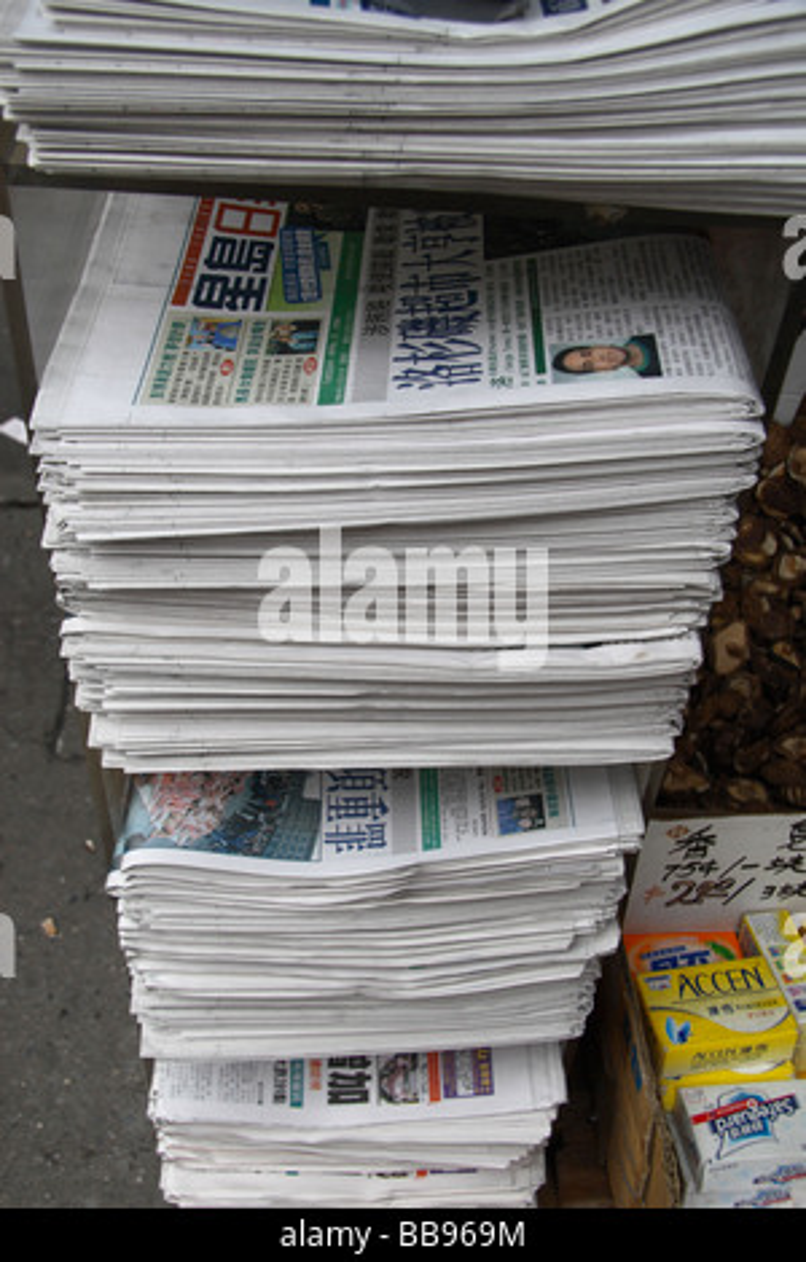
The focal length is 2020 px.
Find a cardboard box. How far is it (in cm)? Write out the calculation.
Position in the image: (630, 1099)
Endpoints: (608, 957), (648, 1206)
Span in the image = √((648 - 608)² + (1206 - 957)²) = 252 px
Physical span ≈ 15.1 cm
Depth = focal length · physical span / span in the image = 2020 · 15.1 / 252 = 121.0 cm
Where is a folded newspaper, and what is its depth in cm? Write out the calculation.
Position in the image: (388, 484)
Endpoints: (44, 490), (753, 479)
Span in the image = √((753 - 44)² + (490 - 479)²) = 709 px
Physical span ≈ 32.9 cm
Depth = focal length · physical span / span in the image = 2020 · 32.9 / 709 = 93.7 cm
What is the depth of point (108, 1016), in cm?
144.1
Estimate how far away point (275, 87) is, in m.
0.83
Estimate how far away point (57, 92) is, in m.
0.83
